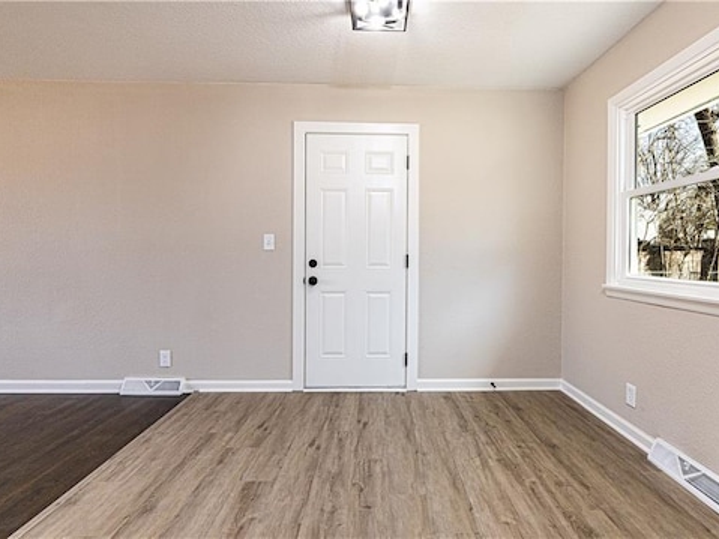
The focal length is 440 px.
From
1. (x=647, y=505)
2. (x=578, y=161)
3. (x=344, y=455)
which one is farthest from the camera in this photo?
(x=578, y=161)

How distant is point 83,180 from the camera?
142 inches

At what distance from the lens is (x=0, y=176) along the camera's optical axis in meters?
3.62

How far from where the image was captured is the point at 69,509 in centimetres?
194

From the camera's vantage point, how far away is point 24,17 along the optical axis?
265cm

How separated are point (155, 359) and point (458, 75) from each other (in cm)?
322

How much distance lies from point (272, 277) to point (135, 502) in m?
1.85

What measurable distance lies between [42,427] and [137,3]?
2.61 metres

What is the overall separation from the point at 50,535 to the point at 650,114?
11.7 ft

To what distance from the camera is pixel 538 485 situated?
198 cm

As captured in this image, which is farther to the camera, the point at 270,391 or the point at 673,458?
the point at 270,391

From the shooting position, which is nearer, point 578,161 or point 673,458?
point 673,458

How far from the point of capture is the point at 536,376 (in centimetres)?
349

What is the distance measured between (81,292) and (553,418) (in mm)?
3666

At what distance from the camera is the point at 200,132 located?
11.7 feet

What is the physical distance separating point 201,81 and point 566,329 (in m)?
3.51

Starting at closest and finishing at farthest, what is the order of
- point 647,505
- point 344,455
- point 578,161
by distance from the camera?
1. point 647,505
2. point 344,455
3. point 578,161

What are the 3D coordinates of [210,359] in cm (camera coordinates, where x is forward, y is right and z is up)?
(357, -117, -72)

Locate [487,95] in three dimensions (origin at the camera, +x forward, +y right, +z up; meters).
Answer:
(3.47, 1.05, 1.42)

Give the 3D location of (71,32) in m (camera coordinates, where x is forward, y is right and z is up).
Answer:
(2.80, -1.75, 1.45)

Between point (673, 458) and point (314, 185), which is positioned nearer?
point (673, 458)

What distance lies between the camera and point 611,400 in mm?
2692

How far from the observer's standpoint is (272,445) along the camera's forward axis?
8.31 feet
